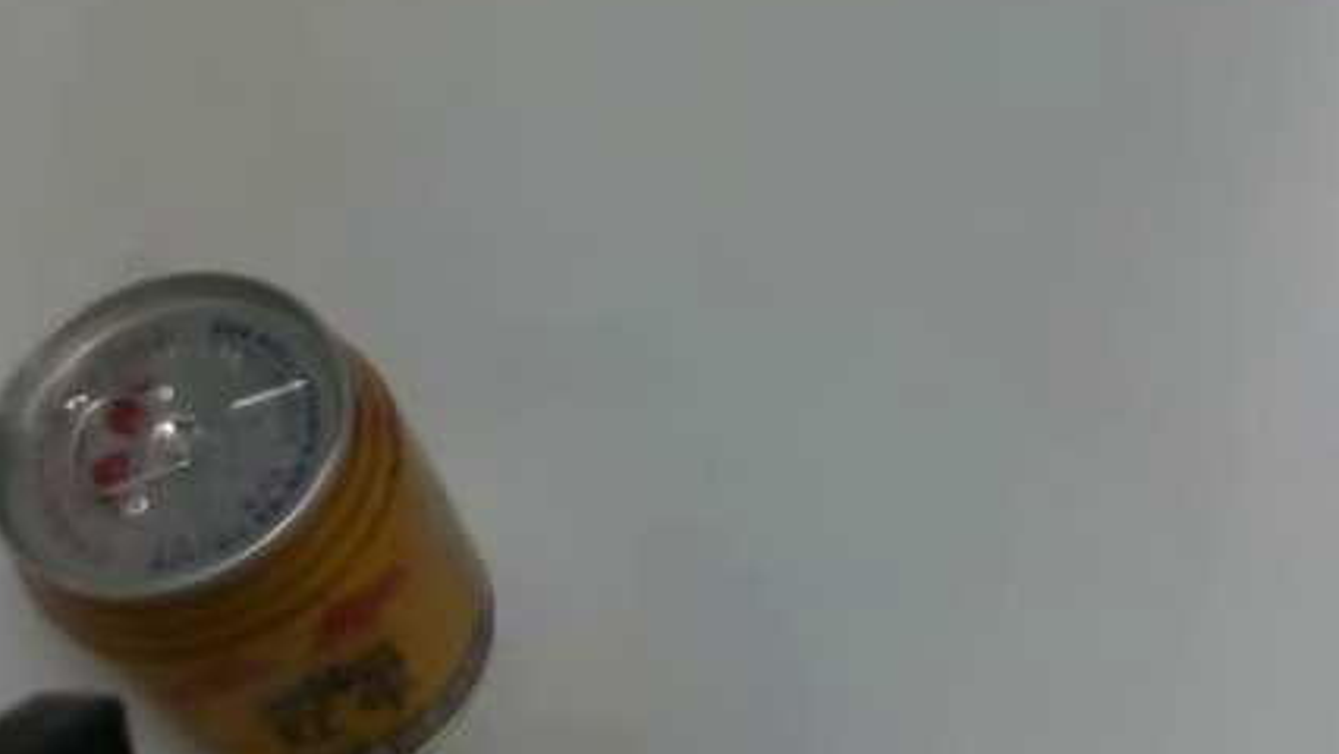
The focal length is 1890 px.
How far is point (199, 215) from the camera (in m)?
0.440
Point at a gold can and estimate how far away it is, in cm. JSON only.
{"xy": [218, 501], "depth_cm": 29.0}
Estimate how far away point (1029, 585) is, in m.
0.380
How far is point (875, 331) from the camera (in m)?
0.414
